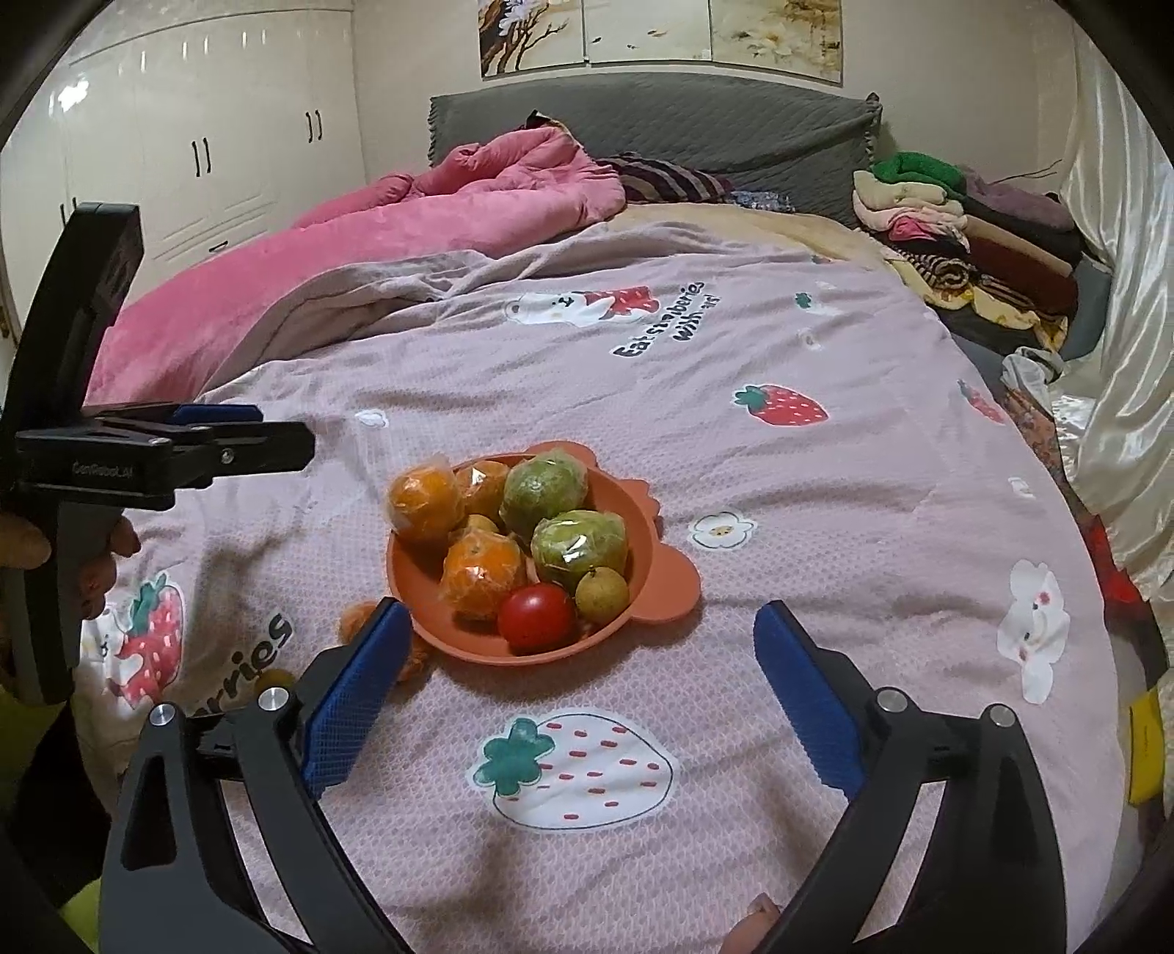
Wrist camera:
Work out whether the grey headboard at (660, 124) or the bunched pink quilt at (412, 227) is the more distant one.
the grey headboard

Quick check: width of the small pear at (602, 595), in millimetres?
24mm

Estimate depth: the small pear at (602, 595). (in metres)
0.180m

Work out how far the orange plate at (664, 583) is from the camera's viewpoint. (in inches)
7.6in

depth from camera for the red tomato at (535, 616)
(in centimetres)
18.2cm

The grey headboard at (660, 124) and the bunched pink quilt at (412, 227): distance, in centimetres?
157.4cm

